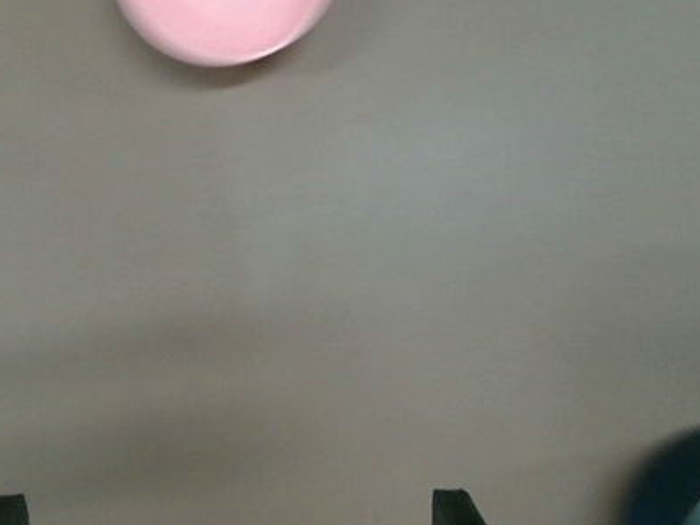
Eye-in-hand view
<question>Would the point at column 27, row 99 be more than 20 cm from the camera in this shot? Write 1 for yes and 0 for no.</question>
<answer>1</answer>
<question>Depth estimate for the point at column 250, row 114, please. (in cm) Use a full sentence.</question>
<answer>The z-distance from the camera to the point at column 250, row 114 is 49.5 cm.</answer>
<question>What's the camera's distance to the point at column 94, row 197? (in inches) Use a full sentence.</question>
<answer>Measured from the camera, the point at column 94, row 197 is 19.2 in away.</answer>
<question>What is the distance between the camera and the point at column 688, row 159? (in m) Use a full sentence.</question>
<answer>The depth of the point at column 688, row 159 is 0.526 m.</answer>
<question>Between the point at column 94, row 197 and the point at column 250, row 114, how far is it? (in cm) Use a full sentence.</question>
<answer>The segment joining the point at column 250, row 114 and the point at column 94, row 197 has a length of 13.0 cm.</answer>
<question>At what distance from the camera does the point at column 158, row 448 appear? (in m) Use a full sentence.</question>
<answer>Along the camera's viewing axis, the point at column 158, row 448 is 0.505 m out.</answer>
